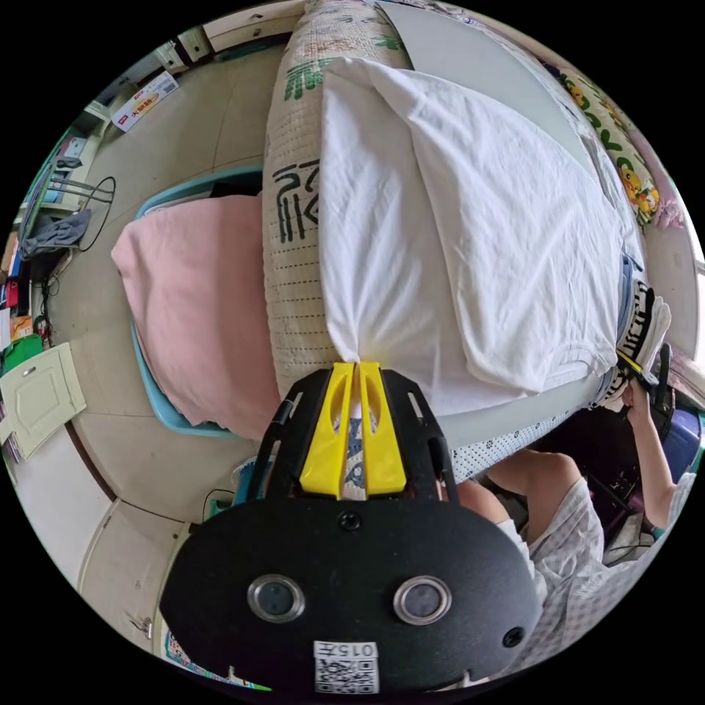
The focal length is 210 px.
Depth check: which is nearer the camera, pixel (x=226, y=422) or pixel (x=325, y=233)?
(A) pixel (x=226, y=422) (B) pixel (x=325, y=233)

B

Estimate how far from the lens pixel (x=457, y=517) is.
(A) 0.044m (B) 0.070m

A

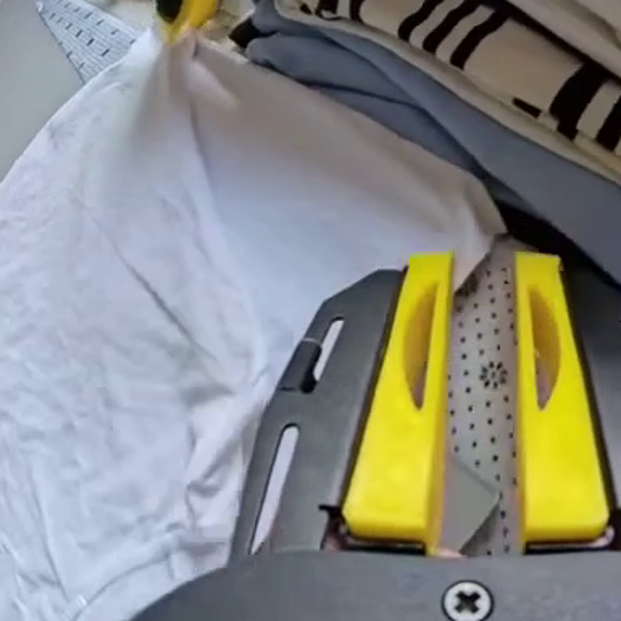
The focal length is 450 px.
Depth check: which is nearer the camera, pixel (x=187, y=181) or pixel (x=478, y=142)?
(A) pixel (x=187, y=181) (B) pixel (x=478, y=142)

B

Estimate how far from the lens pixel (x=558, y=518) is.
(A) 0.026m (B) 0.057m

B

